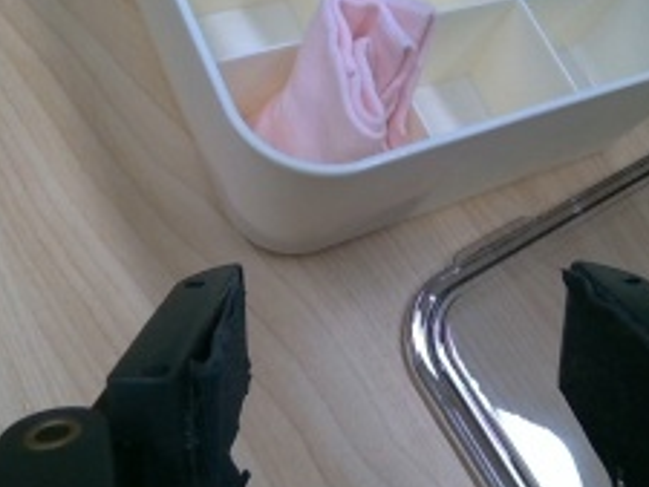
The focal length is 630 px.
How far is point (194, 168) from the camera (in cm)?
23.3
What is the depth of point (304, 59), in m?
0.197
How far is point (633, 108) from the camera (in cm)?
22.5
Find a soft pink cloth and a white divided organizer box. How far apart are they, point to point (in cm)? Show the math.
Soft pink cloth: at (350, 79), depth ≈ 18.4 cm
White divided organizer box: at (321, 200), depth ≈ 17.7 cm
Gap across the image ≈ 3.7 cm
Depth gap = 18.4 - 17.7 = 0.7 cm
Straight-line distance = sqrt(gap across the image^2 + depth gap^2) = sqrt(3.7^2 + 0.7^2) = 3.8 cm
